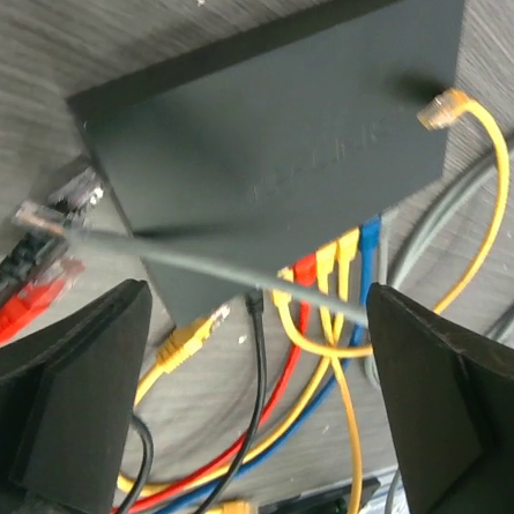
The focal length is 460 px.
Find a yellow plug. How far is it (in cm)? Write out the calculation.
Location: (186, 340)
Opposite edges: (157, 363), (228, 307)
Span in the image = √((228 - 157)² + (363 - 307)²) = 90 px
Real span ≈ 4.3 cm
Depth = focal length · real span / span in the image = 460 · 4.3 / 90 = 22.0 cm
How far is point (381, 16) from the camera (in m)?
0.163
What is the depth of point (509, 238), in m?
0.397
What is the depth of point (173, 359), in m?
0.218
